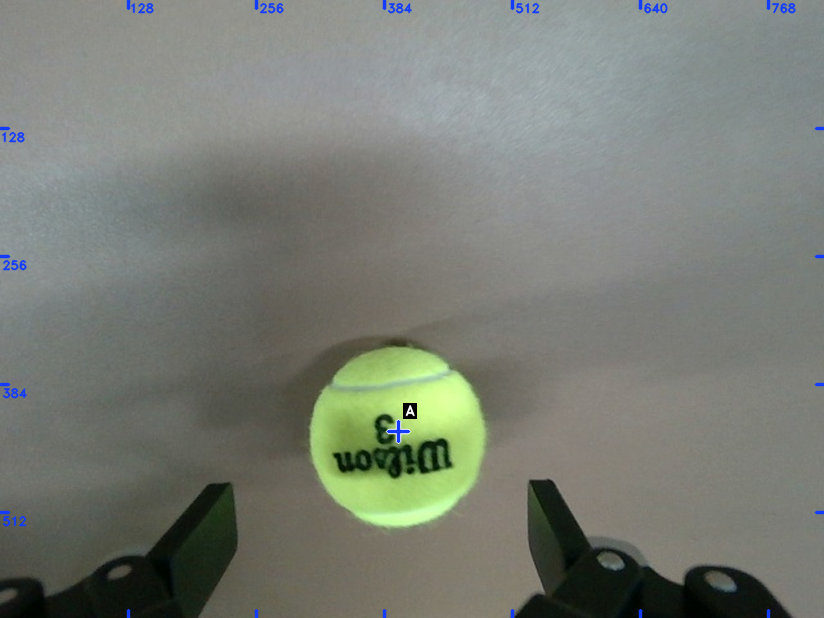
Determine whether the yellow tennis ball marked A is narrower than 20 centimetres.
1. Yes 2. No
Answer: 1
